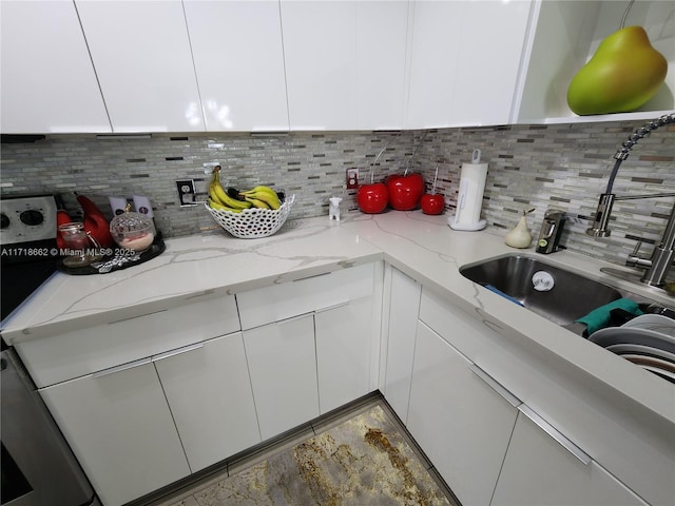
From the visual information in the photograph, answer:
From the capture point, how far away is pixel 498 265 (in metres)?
1.10

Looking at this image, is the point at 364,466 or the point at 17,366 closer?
the point at 17,366

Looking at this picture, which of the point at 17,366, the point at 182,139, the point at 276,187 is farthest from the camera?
the point at 276,187

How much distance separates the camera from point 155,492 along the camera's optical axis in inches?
44.5

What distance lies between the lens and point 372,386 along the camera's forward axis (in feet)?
4.64

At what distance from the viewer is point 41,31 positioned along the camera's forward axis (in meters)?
0.74

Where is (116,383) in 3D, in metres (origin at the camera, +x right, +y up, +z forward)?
(-0.67, -0.39, 0.86)

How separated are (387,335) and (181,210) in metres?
1.07

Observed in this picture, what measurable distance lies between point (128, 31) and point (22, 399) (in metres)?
1.05

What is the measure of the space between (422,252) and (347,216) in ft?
1.89

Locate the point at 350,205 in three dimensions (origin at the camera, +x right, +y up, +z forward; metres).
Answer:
(0.08, 0.27, 1.62)

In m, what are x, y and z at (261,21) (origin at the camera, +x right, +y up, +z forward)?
(-0.26, 0.77, 0.95)

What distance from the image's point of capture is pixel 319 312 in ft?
3.63

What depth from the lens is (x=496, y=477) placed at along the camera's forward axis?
0.84 m

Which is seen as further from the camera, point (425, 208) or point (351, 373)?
point (425, 208)

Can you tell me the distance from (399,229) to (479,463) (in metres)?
0.92

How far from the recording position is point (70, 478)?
2.85ft

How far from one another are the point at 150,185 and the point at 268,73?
2.18 ft

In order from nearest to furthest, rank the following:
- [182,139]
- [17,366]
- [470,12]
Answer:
[17,366]
[470,12]
[182,139]

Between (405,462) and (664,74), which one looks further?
(405,462)

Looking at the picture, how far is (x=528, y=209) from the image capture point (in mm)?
1187

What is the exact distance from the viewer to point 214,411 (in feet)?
3.43

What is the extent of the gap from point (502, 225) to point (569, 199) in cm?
29
